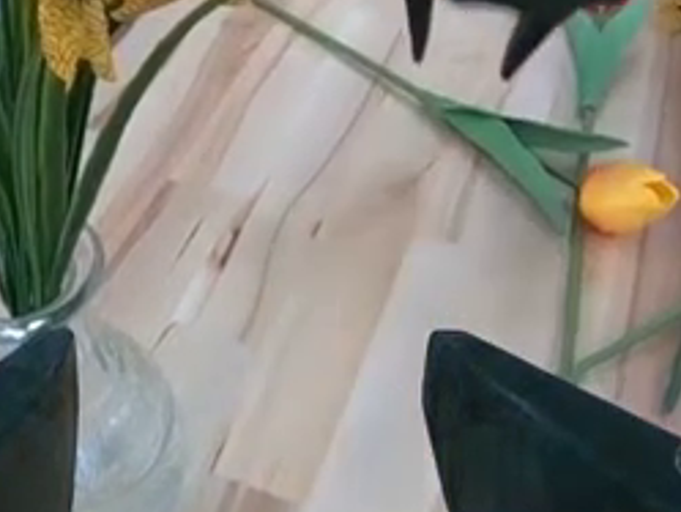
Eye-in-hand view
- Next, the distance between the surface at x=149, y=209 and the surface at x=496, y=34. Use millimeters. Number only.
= 242
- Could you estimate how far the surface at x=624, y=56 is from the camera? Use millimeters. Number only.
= 535
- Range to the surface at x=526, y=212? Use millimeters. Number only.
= 451
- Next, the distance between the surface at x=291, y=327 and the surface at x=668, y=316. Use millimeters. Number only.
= 158
